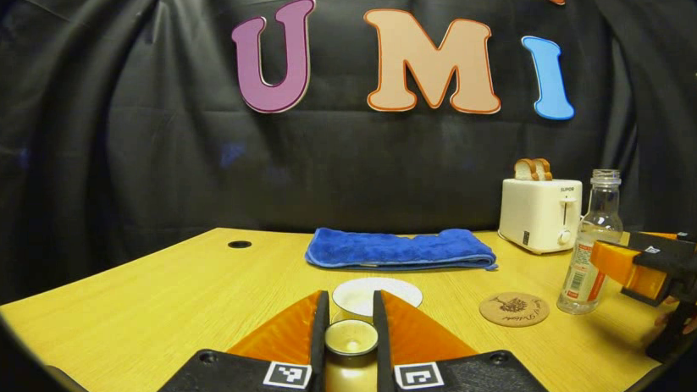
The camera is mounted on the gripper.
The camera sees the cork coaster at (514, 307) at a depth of 26 cm.
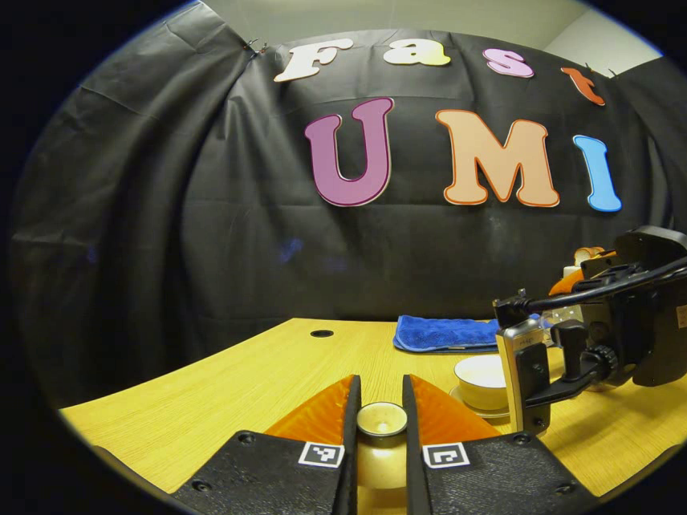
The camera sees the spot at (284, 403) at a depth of 25 cm.
